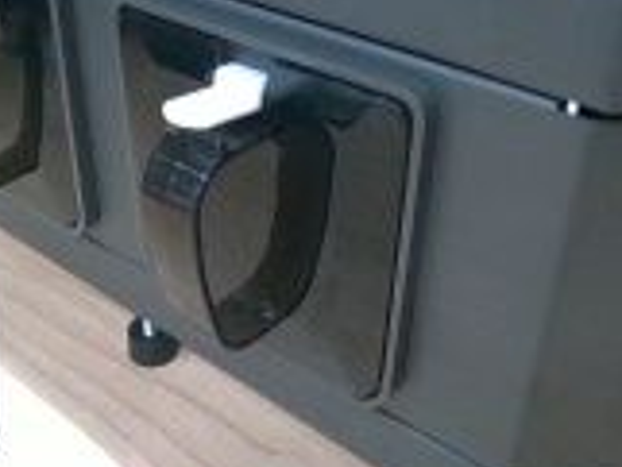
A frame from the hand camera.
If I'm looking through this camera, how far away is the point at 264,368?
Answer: about 240 millimeters
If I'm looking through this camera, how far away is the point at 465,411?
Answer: about 181 millimeters
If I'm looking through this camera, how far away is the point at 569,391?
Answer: about 167 millimeters
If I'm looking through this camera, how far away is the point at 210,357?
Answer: about 259 millimeters
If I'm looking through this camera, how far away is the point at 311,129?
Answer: about 165 millimeters
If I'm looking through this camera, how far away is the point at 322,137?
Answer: about 166 millimeters
